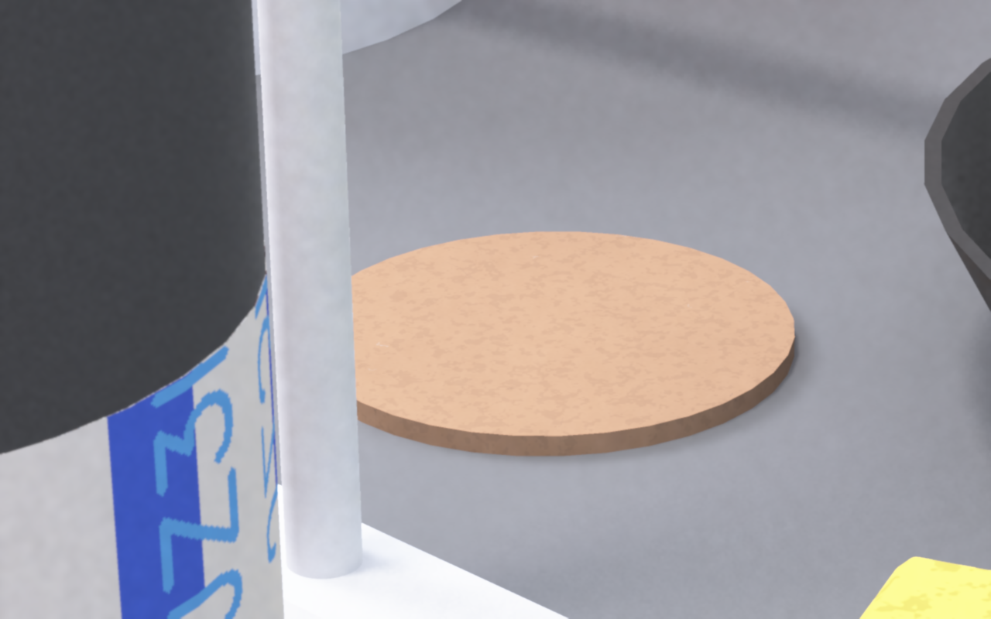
The picture puts the surface at (946,208) at a depth of sixty-four centimetres.
Measured from the camera, the coaster located at (563,343) is sixty-nine centimetres away.
The camera is separated from the surface at (512,432) by sixty-six centimetres.
The surface at (191,447) has a depth from the camera of thirty-three centimetres.
